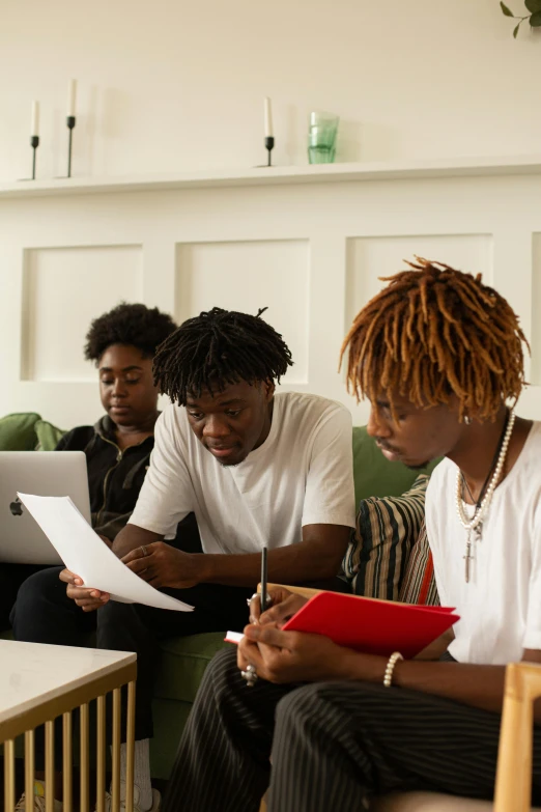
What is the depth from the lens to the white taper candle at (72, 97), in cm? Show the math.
Edges: (73, 79), (71, 116)
True size across the line of sight ≈ 12.4 cm
Size in pixels = √((73 - 71)² + (116 - 79)²) = 37 px
Focal length ≈ 870 px
Distance = focal length · true size / size in pixels = 870 · 12.4 / 37 = 291.6 cm
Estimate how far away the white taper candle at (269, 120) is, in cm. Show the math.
Edges: (268, 97), (269, 137)
True size across the line of sight ≈ 12.3 cm
Size in pixels = √((269 - 268)² + (137 - 97)²) = 40 px
Distance = focal length · true size / size in pixels = 870 · 12.3 / 40 = 267.5 cm
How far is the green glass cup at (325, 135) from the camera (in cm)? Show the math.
Edges: (323, 112), (318, 164)
True size across the line of sight ≈ 15.7 cm
Size in pixels = √((323 - 318)² + (164 - 112)²) = 52 px
Distance = focal length · true size / size in pixels = 870 · 15.7 / 52 = 262.7 cm
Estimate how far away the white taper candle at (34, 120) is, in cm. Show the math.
Edges: (35, 100), (34, 136)
True size across the line of sight ≈ 11.8 cm
Size in pixels = √((35 - 34)² + (136 - 100)²) = 36 px
Distance = focal length · true size / size in pixels = 870 · 11.8 / 36 = 285.2 cm
